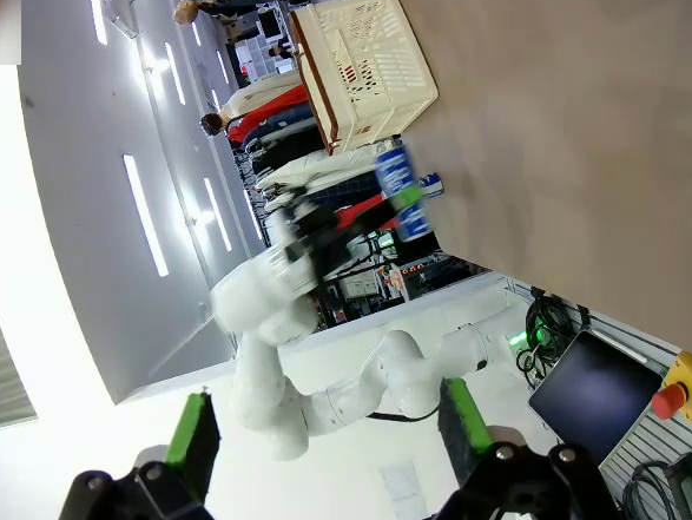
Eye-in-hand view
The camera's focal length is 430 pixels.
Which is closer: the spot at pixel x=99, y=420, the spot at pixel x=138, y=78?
spot at pixel x=99, y=420

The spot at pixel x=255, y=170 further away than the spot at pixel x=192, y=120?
No

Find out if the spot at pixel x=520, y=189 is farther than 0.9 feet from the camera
Yes

